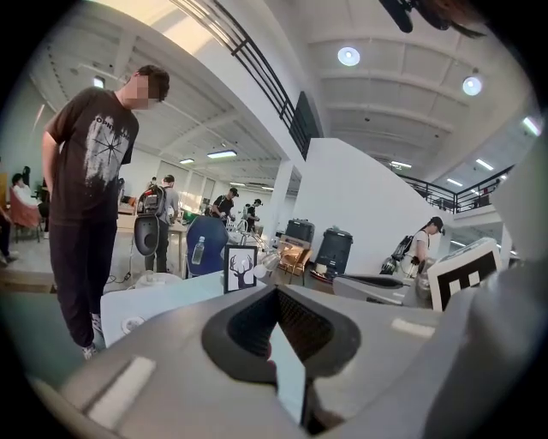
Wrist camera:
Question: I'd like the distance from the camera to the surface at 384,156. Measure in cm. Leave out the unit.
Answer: 454.8

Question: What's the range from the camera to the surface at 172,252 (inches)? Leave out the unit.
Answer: 87.7

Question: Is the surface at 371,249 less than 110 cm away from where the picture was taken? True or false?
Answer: false

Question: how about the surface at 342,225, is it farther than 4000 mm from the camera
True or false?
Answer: false

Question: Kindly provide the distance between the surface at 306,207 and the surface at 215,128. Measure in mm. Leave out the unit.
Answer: 2809

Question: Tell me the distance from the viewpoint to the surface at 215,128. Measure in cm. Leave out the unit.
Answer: 227.8

